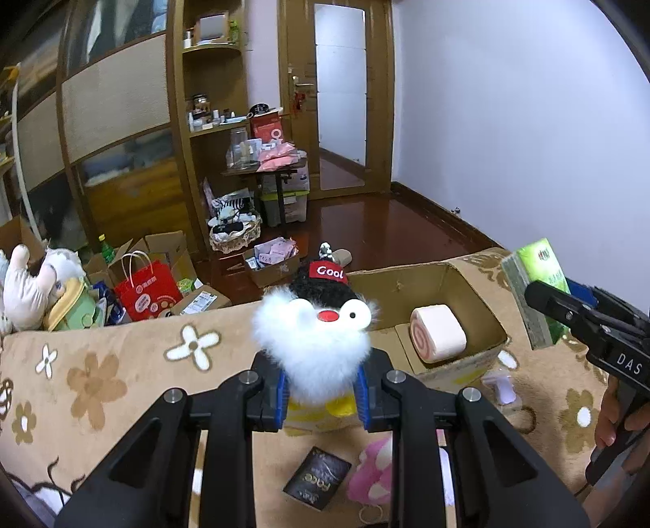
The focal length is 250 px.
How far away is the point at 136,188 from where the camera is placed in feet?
3.314

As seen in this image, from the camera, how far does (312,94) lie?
1.488 m

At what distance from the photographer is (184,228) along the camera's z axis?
1.185m

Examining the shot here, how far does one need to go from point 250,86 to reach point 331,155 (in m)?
0.842

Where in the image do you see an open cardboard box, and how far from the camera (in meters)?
[452, 292], 0.306 meters

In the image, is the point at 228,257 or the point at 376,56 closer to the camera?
the point at 228,257

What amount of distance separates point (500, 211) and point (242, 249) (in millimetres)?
1422

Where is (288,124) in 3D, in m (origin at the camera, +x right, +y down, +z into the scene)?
(-0.233, -0.995, 1.555)

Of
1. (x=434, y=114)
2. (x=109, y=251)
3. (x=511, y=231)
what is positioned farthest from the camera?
(x=434, y=114)

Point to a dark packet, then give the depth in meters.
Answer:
(318, 477), 0.179 meters

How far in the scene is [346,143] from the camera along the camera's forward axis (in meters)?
1.833

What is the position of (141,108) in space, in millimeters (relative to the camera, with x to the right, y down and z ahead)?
(-821, -716, 749)

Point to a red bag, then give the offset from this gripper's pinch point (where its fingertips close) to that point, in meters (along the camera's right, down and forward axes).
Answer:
[148,291], offset (-0.627, 0.057, 0.615)

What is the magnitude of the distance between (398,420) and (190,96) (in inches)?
57.39

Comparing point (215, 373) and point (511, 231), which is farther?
point (511, 231)

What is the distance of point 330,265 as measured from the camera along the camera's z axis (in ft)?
0.381

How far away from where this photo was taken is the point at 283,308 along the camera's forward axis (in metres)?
0.099

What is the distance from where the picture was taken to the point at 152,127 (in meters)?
0.822

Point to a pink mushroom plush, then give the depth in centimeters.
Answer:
[372, 471], 16.6 centimeters

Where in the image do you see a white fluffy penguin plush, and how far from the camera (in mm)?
(320, 337), 92 mm

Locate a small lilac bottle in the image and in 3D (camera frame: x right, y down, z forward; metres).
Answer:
[504, 388], at (0.241, 0.163, 0.235)

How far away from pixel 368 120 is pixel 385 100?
0.239m

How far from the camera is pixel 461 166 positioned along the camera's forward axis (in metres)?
1.338
